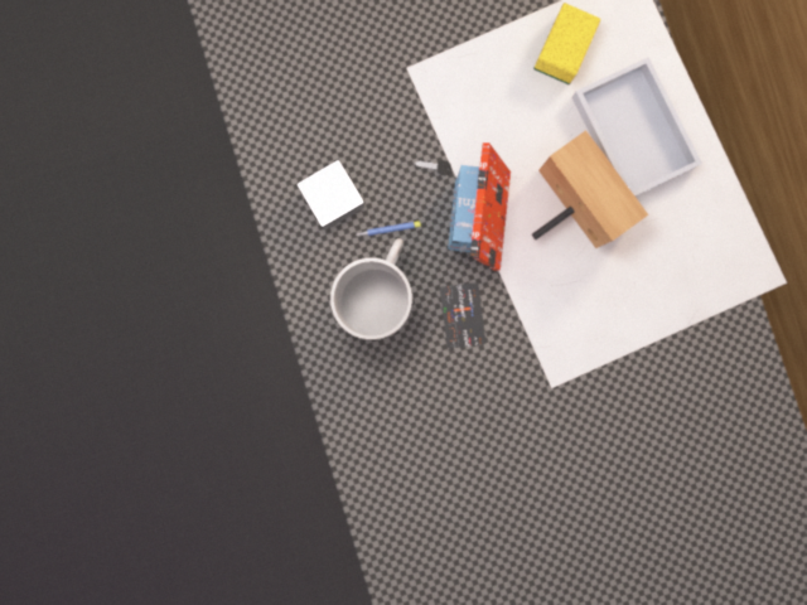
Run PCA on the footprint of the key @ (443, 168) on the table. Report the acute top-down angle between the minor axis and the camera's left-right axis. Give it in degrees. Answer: Around 79°.
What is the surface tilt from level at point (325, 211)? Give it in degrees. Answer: Around 0°.
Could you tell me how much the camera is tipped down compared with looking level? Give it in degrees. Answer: Around 87°.
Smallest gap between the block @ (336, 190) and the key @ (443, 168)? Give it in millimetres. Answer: Around 91 millimetres.
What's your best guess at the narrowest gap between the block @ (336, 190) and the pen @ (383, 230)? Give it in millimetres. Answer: Around 27 millimetres.
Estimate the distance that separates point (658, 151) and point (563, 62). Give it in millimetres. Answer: Around 183 millimetres.
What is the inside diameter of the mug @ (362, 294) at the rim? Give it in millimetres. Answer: Around 92 millimetres.
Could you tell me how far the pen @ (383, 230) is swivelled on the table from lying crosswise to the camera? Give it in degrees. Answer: Around 10°.
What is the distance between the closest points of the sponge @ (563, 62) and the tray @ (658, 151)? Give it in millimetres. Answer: Around 17 millimetres.
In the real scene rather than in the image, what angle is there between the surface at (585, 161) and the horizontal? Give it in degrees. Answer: Around 0°.
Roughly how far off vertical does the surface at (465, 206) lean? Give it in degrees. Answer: Around 90°.
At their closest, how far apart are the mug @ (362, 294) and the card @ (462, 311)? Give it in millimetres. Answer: Around 42 millimetres.
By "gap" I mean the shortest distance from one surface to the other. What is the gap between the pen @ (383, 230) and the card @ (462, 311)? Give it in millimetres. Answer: Around 88 millimetres.
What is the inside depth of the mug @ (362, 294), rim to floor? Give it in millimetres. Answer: Around 100 millimetres.
